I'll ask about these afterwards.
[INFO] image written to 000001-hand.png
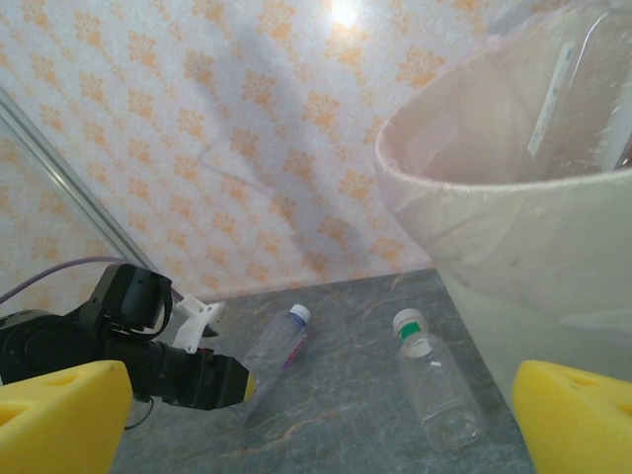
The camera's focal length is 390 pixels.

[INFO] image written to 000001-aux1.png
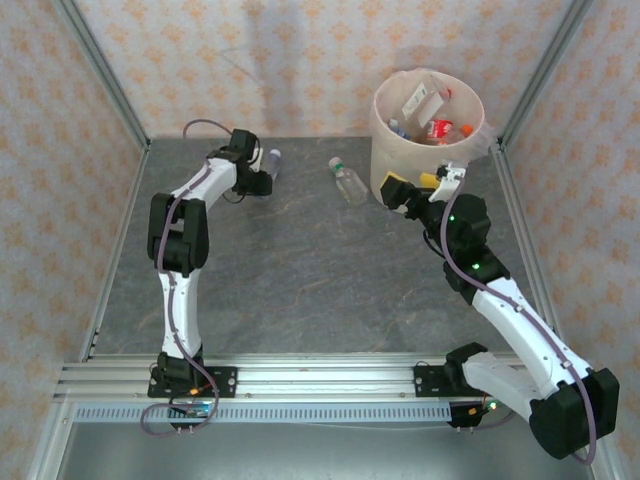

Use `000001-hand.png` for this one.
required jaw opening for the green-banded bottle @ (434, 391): 5.9 cm.
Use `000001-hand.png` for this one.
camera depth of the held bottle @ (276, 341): 57.8 cm.
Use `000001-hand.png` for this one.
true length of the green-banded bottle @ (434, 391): 16.3 cm.
